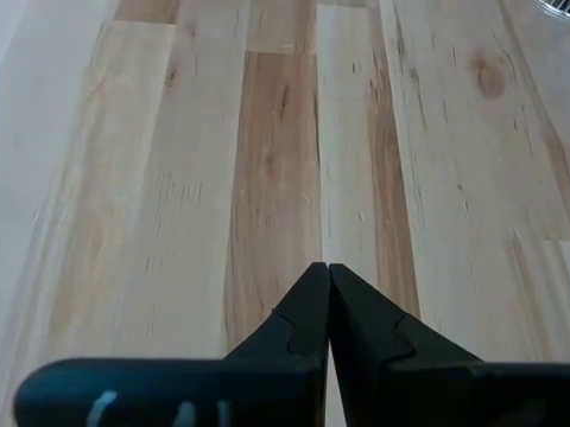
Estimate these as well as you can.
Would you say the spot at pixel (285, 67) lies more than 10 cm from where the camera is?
Yep
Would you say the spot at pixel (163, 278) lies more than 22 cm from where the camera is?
Nope
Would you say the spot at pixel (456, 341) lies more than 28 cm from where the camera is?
Nope
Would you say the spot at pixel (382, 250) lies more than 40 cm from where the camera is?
Nope
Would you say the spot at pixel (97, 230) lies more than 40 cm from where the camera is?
Nope
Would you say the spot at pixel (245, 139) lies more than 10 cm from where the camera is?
Yep
